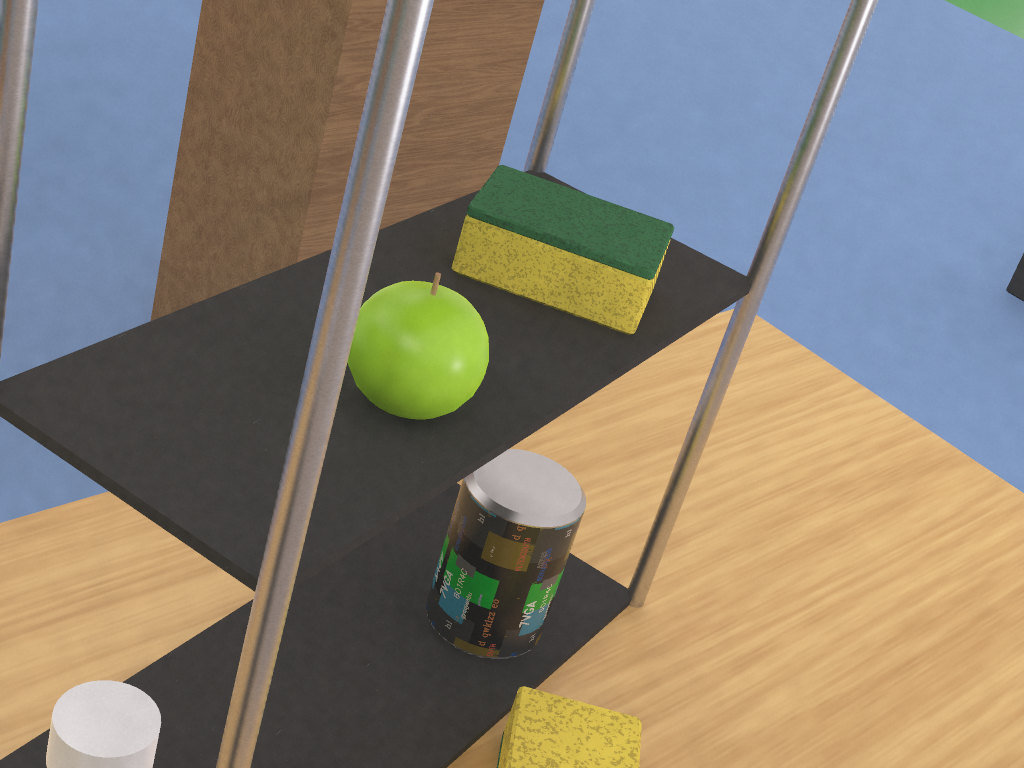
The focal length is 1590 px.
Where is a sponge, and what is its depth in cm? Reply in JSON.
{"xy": [562, 248], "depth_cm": 81.9}
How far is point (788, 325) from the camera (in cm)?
287.0
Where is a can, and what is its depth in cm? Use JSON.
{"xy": [505, 554], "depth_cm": 91.6}
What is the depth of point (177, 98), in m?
3.019
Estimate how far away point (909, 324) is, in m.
3.008
